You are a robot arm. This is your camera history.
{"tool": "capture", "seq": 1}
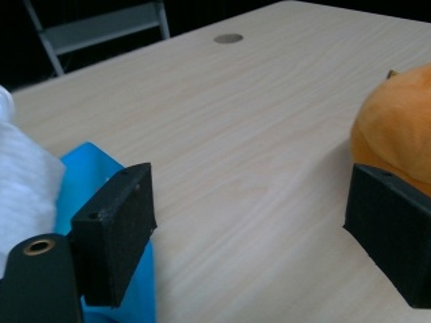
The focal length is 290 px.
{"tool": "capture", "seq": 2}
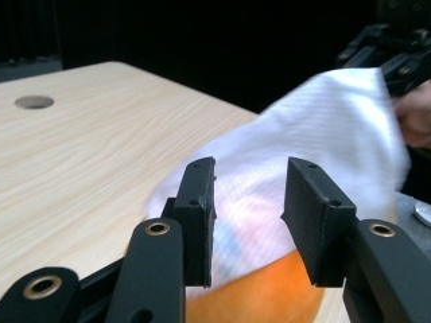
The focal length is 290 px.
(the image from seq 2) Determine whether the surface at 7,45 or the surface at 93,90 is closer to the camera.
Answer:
The surface at 93,90.
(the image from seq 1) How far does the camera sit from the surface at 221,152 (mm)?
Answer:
268 mm.
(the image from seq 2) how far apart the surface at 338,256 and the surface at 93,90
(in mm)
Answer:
511 mm.
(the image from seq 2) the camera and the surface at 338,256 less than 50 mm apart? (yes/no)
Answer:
No.
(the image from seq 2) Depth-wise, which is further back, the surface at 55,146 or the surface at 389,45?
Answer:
The surface at 55,146.
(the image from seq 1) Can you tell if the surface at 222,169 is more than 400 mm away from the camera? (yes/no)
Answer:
No.
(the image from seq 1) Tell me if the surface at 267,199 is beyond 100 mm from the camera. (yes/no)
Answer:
Yes.
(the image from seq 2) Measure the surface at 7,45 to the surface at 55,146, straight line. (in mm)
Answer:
1887 mm.
